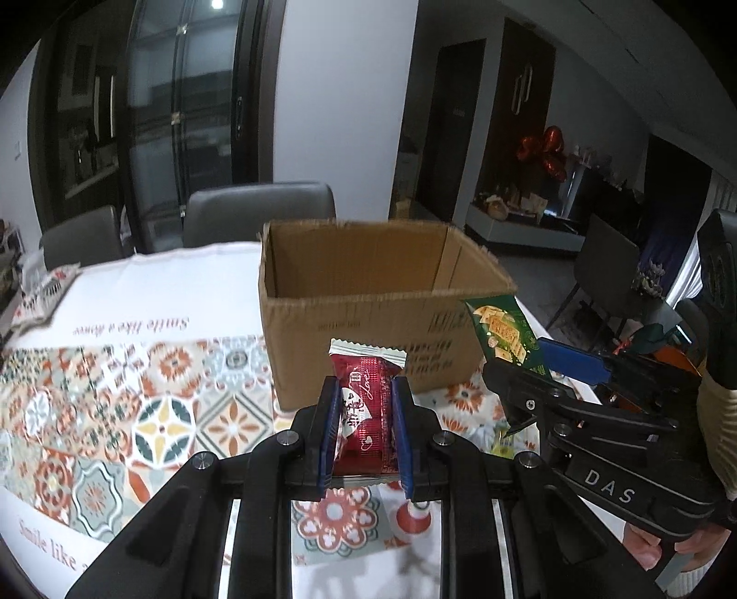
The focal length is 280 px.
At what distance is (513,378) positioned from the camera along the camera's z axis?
0.403 ft

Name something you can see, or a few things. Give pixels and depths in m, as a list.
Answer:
- red pack (366,406): 0.112 m

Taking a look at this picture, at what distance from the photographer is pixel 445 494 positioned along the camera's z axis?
0.062 metres

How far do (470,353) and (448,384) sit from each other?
6.0 cm

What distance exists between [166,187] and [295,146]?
727mm

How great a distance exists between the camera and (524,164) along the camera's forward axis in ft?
6.876

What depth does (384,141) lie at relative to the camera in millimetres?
1179

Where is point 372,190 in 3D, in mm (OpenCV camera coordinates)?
(39, -618, 1339)

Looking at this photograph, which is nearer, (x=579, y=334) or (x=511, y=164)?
(x=579, y=334)

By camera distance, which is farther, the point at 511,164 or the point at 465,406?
the point at 511,164

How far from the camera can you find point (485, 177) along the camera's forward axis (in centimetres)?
217.7

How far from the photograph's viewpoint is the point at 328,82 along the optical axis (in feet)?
3.036

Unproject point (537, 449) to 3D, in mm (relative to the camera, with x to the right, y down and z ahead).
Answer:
(209, 165, 267)

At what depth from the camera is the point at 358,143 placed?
1162 mm

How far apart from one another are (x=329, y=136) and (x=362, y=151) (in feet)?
0.577

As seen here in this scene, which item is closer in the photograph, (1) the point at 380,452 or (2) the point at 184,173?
(1) the point at 380,452

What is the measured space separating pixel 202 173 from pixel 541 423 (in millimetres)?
1554

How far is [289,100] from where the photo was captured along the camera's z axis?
3.094 feet
